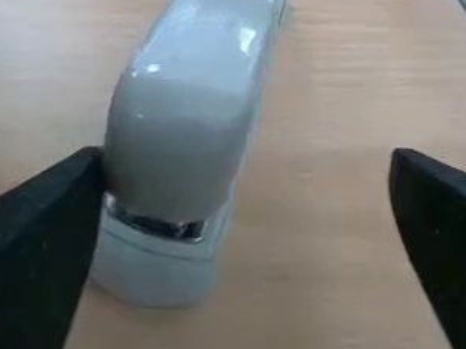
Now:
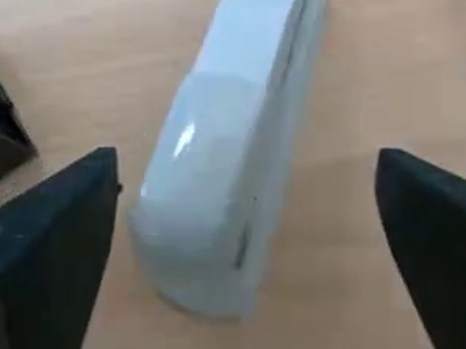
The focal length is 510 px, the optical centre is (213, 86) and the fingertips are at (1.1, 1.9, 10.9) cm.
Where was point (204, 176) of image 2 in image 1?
[214, 54]
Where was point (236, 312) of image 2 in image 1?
[193, 299]
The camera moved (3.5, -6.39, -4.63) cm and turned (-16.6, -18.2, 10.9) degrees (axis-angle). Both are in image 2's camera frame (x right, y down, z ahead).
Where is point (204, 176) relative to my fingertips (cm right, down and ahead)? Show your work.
In image 1: (214, 54)
Lens distortion: small
Corrected for the turn = (214, 54) rotated by (16.6, 18.2, -10.9) degrees = (365, -124)
Disparity in y = -124 − 176 = -300 px
Pixels from centre = -124 − 86 = -210 px
Depth = (focal length × move down − pixels from centre × move ahead) / disparity = (510 × (-6.39) − (-210) × (-4.63)) / (-300) = (-3258.9 − 972.3) / (-300) = -4231.2 / (-300) = 14.1 cm
Right of the camera = (x − centre x) × depth / focal length = (204 − 213) × 14.1 / 510 = -0.2 cm
Down from the camera = (y − centre y) × depth / focal length = (176 − 86) × 14.1 / 510 = 2.5 cm
From the fingertips = (right, down, depth) − fingertips = (-0.2, 2.5, 14.1) − (1.1, 1.9, 10.9) = (-1.3, 0.6, 3.2) cm
Would closing now pinch that exact spot? no
